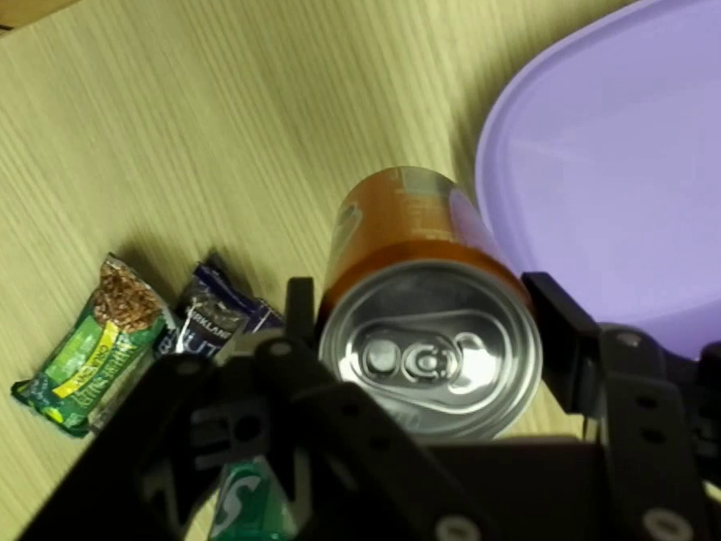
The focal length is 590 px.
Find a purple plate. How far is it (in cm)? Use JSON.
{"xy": [647, 171], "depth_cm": 29.8}
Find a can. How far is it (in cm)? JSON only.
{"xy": [429, 336], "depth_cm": 14.6}
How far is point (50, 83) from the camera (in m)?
0.306
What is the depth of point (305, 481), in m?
0.106
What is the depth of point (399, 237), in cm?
15.4
